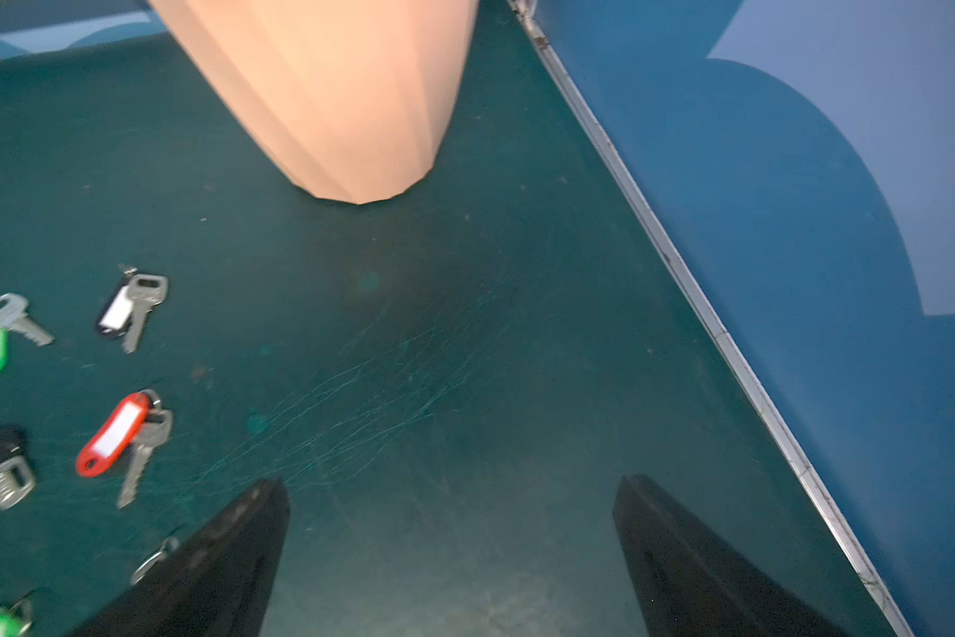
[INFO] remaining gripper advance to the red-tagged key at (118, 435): 10.8 cm
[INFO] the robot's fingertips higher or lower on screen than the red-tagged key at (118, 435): lower
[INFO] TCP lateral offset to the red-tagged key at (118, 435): left 21.8 cm
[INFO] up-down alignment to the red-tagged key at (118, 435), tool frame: down 8.6 cm
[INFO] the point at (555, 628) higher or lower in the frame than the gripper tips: lower
